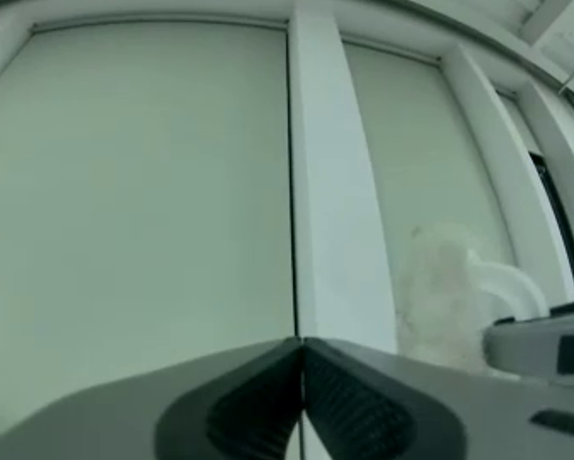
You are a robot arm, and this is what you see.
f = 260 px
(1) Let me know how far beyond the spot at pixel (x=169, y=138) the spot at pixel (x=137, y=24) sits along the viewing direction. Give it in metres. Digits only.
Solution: 0.218
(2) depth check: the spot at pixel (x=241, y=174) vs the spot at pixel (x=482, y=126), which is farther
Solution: spot at pixel (x=482, y=126)
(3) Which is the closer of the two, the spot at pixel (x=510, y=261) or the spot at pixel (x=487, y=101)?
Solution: spot at pixel (x=510, y=261)
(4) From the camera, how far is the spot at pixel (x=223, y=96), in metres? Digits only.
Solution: 1.010
